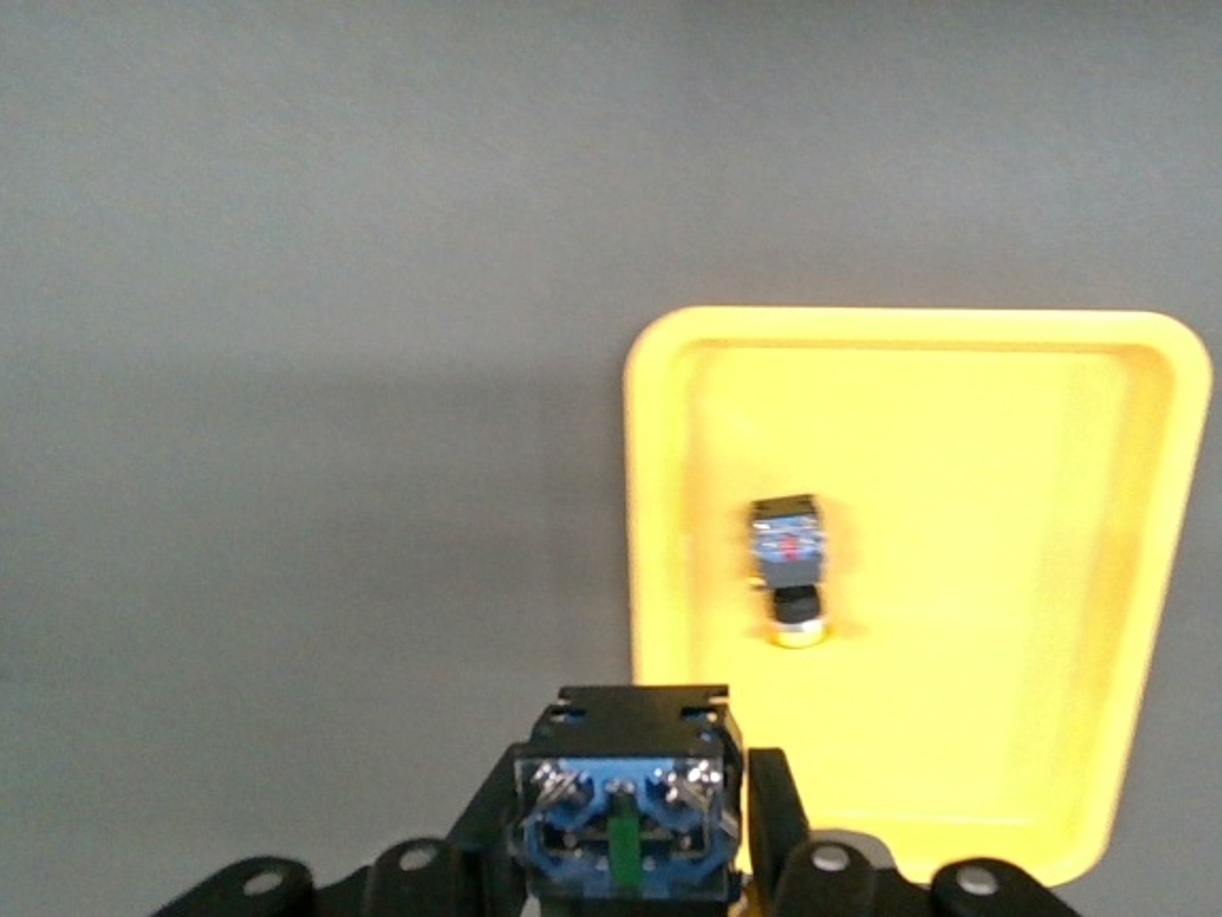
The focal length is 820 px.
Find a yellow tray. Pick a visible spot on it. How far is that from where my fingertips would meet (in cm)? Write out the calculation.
Where the fingertips would meet: at (628, 811), depth ≈ 16.4 cm
Yellow tray: at (996, 461), depth ≈ 41.6 cm
Forward = object depth − fingertip depth = 41.6 − 16.4 = 25.2 cm
Right of the fingertips ≈ 17.0 cm
Down from the fingertips ≈ -8.6 cm
Total distance = √(forward² + right² + down²) = √(25.2² + 17.0² + (-8.6)²) = 31.6 cm
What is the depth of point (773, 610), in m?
0.425
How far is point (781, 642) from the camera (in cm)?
43.0
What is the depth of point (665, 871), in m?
0.120
